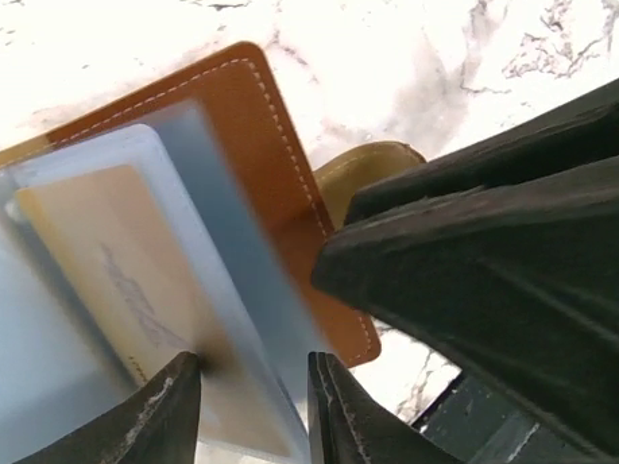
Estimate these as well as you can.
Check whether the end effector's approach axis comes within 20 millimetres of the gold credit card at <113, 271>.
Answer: No
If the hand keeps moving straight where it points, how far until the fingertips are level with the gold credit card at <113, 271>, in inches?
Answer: I'd say 0.7 inches.
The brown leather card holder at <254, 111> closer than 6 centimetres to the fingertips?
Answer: No
